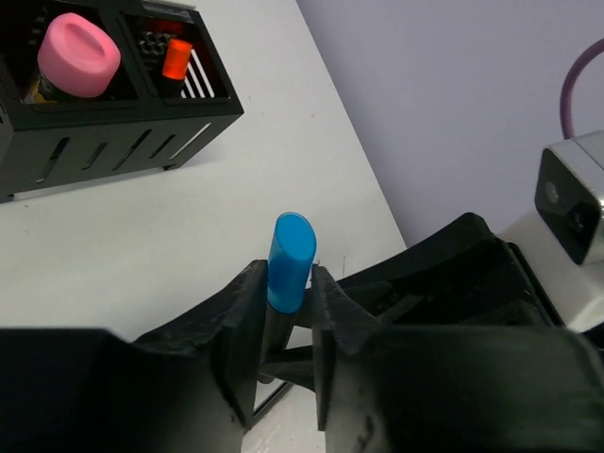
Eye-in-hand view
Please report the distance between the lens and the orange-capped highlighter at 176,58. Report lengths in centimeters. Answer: About 34 cm
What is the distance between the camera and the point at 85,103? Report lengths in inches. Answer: About 9 in
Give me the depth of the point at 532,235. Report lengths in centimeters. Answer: About 17 cm
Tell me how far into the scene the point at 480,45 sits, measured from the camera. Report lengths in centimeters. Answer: About 63 cm
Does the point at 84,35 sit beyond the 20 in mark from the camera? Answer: No
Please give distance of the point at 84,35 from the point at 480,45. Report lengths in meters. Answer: About 0.63 m
